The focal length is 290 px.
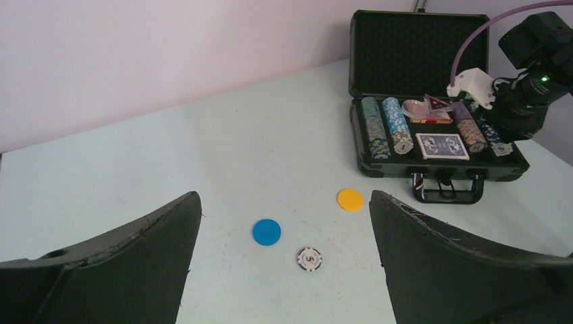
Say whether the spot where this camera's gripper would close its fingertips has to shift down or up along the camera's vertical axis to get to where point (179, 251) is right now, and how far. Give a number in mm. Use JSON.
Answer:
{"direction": "down", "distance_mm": 18}

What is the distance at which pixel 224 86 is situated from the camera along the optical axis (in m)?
0.768

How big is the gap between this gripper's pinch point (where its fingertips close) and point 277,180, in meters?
0.443

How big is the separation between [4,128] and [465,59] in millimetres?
1032

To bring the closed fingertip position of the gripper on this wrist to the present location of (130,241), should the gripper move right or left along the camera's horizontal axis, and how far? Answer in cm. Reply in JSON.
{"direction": "left", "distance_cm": 4.4}

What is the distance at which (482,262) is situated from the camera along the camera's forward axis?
0.063m

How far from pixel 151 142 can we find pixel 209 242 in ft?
0.947

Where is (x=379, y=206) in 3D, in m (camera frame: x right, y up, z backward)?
(0.042, -0.020, -0.133)

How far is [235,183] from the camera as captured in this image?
58.4 cm

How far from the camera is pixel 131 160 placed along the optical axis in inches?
24.14

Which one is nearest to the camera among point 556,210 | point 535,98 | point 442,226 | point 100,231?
point 442,226

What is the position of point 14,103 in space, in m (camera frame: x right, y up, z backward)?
(-0.542, 0.118, -0.570)

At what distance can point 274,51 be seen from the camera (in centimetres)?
76.2

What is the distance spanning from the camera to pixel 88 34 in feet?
1.794

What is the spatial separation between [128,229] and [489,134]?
0.708 m

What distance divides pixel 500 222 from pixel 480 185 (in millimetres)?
75

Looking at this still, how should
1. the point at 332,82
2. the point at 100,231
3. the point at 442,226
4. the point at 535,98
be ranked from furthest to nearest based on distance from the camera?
the point at 332,82
the point at 100,231
the point at 535,98
the point at 442,226

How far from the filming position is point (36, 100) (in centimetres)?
58.4

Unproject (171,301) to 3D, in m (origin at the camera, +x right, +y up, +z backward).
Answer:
(-0.044, -0.053, -0.110)

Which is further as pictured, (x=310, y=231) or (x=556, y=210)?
(x=556, y=210)

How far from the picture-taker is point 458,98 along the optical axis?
0.524 m

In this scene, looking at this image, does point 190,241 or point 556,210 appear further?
point 556,210

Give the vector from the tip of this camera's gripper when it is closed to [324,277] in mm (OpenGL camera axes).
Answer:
(61, -168, -320)

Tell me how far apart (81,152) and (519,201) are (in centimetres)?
91.8

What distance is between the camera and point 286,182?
1.933 ft

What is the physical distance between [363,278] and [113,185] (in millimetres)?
500

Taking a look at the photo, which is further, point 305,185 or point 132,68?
point 132,68
